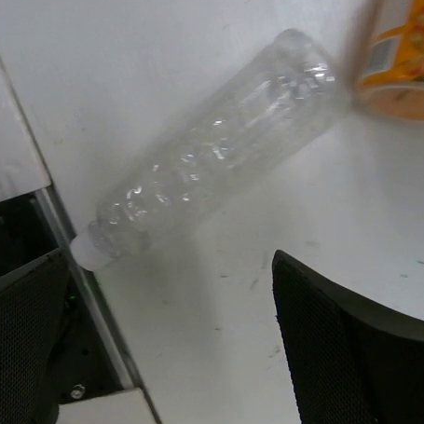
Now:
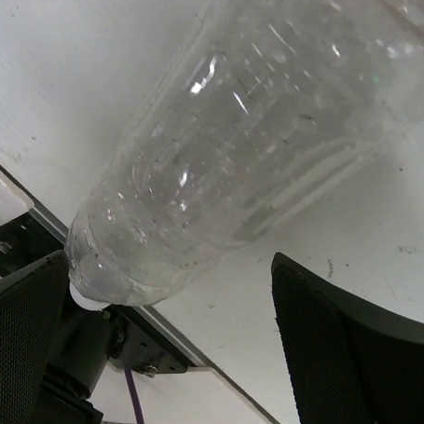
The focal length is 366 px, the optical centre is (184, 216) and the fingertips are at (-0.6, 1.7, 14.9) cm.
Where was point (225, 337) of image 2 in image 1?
[165, 343]
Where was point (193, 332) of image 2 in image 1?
[136, 336]
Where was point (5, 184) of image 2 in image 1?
[35, 160]
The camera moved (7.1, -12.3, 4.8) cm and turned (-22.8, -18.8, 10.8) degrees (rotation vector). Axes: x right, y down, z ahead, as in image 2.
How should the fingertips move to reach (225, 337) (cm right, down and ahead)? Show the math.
Same point in image 1: (165, 343)
Lens distortion: small
Without the rotation = (165, 343) rotated by (22.8, 18.8, -10.8) degrees = (297, 184)
Parallax in y = 184 - 337 = -153 px
Pixels from centre = 184 - 216 = -32 px
Depth = (focal length × move down - pixels from centre × move ahead) / parallax = (366 × (-12.3) - (-32) × 4.8) / (-153) = (-4501.8 - (-153.6)) / (-153) = -4348.2 / (-153) = 28.4 cm
Right of the camera = (x - centre x) × depth / focal length = (225 - 184) × 28.4 / 366 = 3.2 cm
Down from the camera = (y - centre y) × depth / focal length = (337 - 216) × 28.4 / 366 = 9.4 cm
Offset = (right, down, depth) - fingertips = (3.2, 9.4, 28.4) - (-0.6, 1.7, 14.9) = (3.8, 7.7, 13.5) cm
If I closed now, would that point be between the fingertips? no
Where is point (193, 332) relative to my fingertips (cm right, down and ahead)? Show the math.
Same point in image 1: (136, 336)
Lens distortion: small
Without the rotation = (136, 336) rotated by (22.8, 18.8, -10.8) degrees = (267, 182)
Parallax in y = 182 - 332 = -150 px
Pixels from centre = 182 - 216 = -34 px
Depth = (focal length × move down - pixels from centre × move ahead) / parallax = (366 × (-12.3) - (-34) × 4.8) / (-150) = (-4501.8 - (-163.2)) / (-150) = -4338.6 / (-150) = 28.9 cm
Right of the camera = (x - centre x) × depth / focal length = (193 - 184) × 28.9 / 366 = 0.7 cm
Down from the camera = (y - centre y) × depth / focal length = (332 - 216) × 28.9 / 366 = 9.2 cm
Offset = (right, down, depth) - fingertips = (0.7, 9.2, 28.9) - (-0.6, 1.7, 14.9) = (1.3, 7.5, 14.0) cm
If I closed now, would that point be between the fingertips? no
